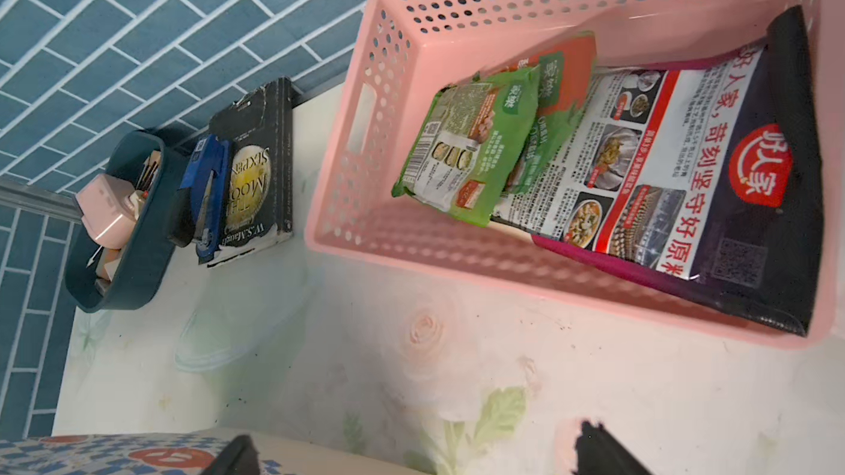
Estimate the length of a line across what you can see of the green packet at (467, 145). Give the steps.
Actual span ≈ 12.6 cm
Edge pixels: (438, 209), (501, 73)
Apparent span = sqrt((501 - 438)^2 + (209 - 73)^2) = 150 px
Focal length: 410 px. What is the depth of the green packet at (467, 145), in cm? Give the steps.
Depth = focal length * actual span / apparent span = 410 * 12.6 / 150 = 34.4 cm
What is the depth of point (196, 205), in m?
0.508
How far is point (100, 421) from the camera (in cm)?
58.4
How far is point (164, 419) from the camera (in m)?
0.512
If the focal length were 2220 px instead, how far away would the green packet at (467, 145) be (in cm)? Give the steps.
Depth = focal length * actual span / apparent span = 2220 * 12.6 / 150 = 186.5 cm
